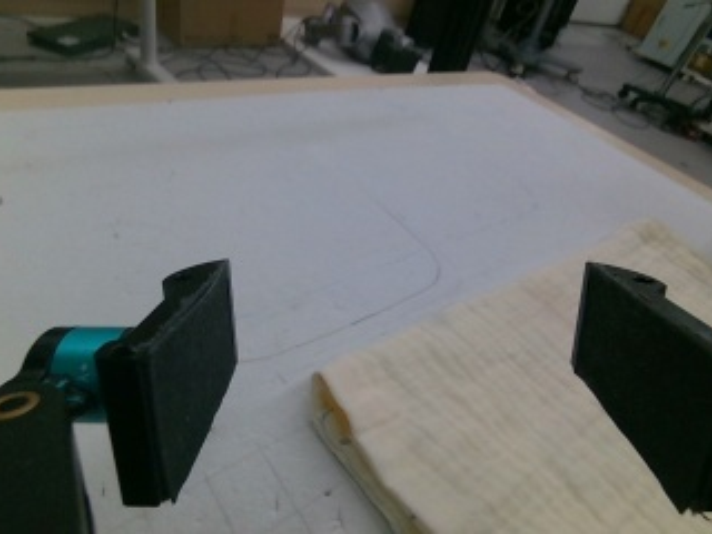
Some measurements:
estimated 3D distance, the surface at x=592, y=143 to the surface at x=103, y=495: 50.5 cm
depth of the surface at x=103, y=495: 14.5 cm
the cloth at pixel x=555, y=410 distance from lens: 20.8 cm
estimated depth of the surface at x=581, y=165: 43.4 cm
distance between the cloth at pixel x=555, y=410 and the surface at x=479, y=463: 5.0 cm
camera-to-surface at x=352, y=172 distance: 32.7 cm
